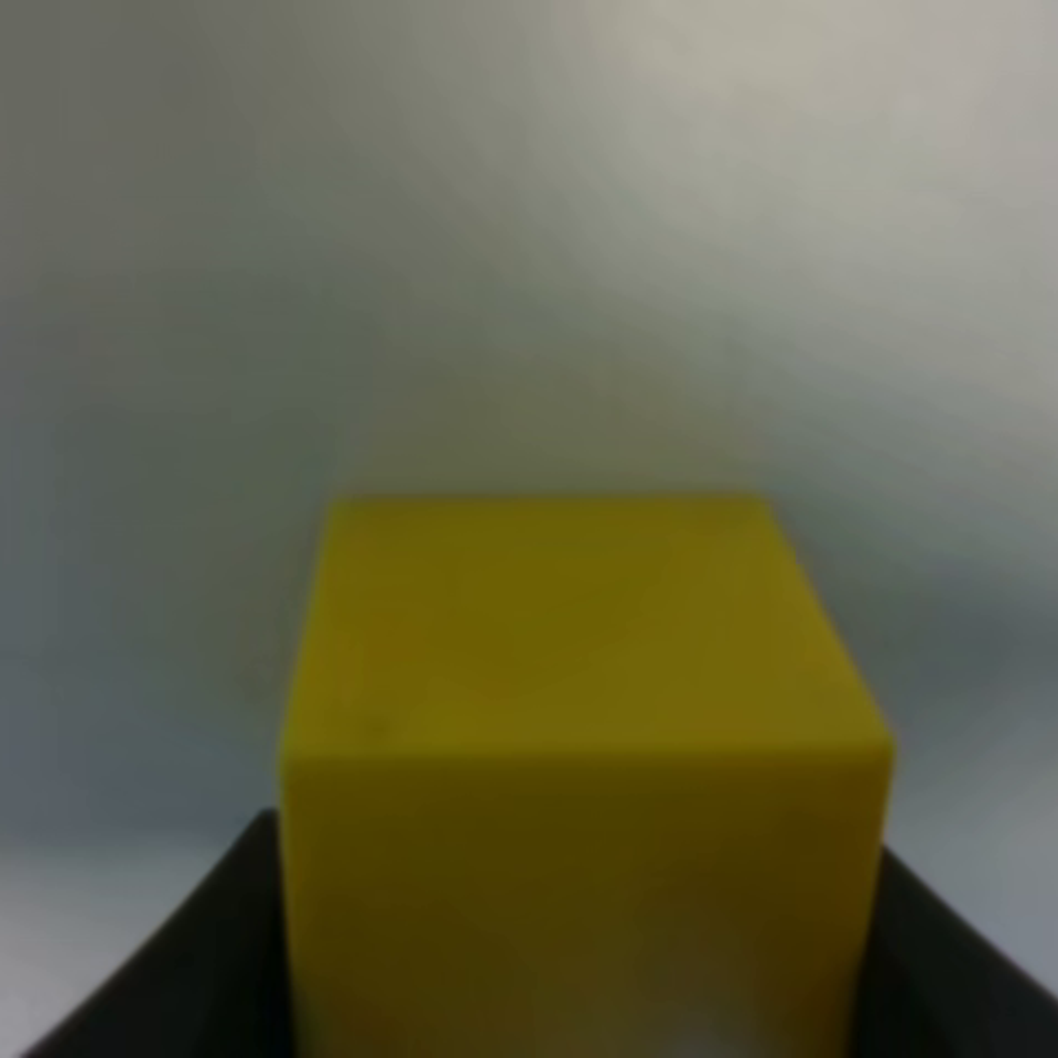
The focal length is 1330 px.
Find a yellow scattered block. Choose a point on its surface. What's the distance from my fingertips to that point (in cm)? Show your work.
Where the fingertips would meet: at (562, 863), depth ≈ 12.4 cm
Yellow scattered block: at (580, 752), depth ≈ 8.8 cm
Forward = object depth − fingertip depth = 8.8 − 12.4 = -3.6 cm
Right of the fingertips ≈ 0.0 cm
Down from the fingertips ≈ -1.6 cm
Distance = √(forward² + right² + down²) = √((-3.6)² + 0.0² + (-1.6)²) = 3.9 cm
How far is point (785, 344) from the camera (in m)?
0.116
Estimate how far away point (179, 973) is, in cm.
9.2
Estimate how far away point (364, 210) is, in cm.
10.9
